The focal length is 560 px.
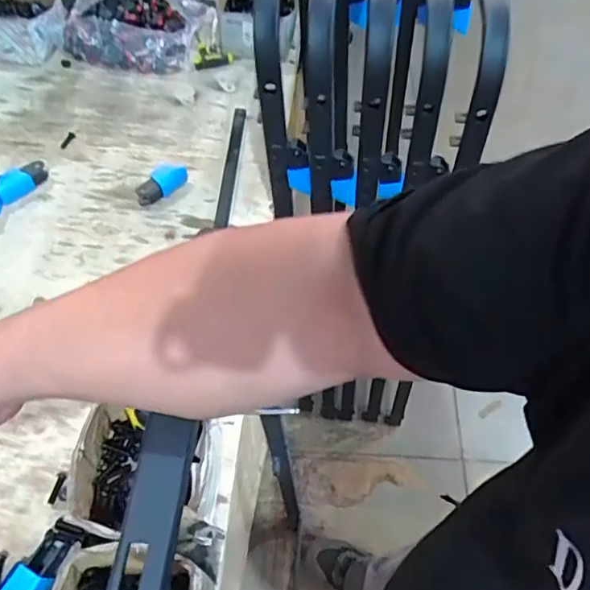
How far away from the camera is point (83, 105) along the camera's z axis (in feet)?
3.974

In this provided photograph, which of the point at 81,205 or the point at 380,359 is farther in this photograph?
the point at 81,205

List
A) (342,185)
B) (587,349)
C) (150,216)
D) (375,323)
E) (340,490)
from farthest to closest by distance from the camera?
(340,490) > (150,216) > (342,185) > (375,323) > (587,349)

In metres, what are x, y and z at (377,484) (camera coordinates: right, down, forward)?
(0.208, 0.481, 1.412)

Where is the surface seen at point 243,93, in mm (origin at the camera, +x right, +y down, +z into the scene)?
(-108, -423, 1201)

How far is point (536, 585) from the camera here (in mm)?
239

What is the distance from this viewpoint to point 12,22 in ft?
4.071

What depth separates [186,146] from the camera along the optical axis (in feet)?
3.542

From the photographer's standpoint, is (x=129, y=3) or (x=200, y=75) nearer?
(x=200, y=75)

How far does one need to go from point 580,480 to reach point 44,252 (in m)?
0.843

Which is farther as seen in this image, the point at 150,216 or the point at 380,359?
the point at 150,216

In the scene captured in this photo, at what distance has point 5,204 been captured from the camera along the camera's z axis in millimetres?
941

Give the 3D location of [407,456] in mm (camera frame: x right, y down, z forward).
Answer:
(295, 424, 1461)

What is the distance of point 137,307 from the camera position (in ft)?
1.042

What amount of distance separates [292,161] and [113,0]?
90.5 centimetres

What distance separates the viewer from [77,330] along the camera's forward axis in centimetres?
32.3

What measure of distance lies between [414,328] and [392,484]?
4.041ft

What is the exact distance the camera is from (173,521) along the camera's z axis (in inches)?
12.66

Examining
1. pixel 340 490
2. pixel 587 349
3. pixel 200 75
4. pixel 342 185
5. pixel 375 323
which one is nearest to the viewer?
pixel 587 349

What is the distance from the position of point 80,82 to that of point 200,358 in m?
1.159

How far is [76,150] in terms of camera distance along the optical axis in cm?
106.7

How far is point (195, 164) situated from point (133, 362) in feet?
2.576

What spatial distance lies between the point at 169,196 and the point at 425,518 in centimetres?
100.3
